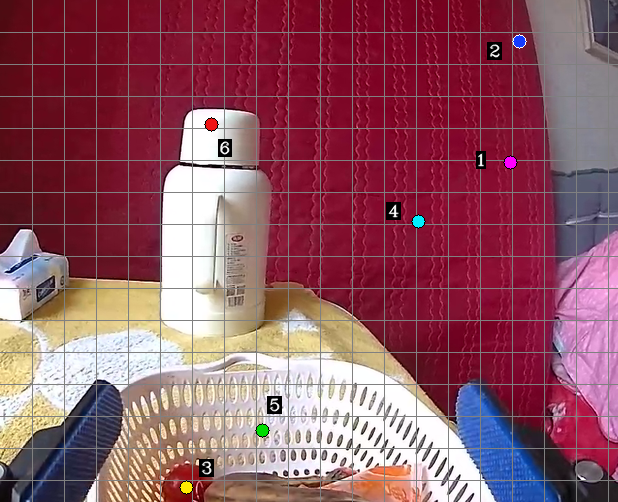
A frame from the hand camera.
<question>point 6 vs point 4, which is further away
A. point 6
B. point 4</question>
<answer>B</answer>
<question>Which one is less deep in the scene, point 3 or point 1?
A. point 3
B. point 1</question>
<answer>A</answer>
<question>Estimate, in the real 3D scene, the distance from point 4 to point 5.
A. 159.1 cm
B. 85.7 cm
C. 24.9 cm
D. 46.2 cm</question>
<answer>B</answer>
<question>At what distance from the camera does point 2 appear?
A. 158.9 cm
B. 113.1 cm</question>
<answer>B</answer>
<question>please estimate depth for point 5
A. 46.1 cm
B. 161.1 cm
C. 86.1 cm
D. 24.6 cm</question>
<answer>D</answer>
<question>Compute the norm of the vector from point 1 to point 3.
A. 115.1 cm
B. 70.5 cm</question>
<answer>A</answer>
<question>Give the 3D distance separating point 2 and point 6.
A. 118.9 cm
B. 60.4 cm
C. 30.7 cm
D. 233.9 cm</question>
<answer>A</answer>
